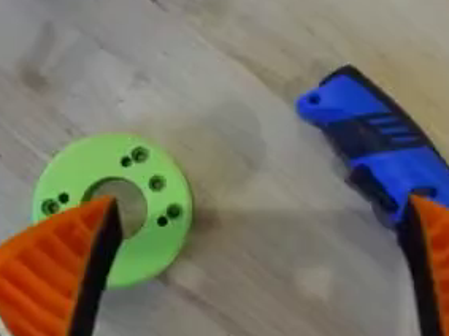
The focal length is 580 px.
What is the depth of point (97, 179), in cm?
32.8
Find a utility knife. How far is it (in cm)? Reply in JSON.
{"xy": [394, 162], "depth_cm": 34.1}
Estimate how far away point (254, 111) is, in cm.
36.7
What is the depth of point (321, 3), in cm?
37.8
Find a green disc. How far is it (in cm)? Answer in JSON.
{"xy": [78, 171], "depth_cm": 32.7}
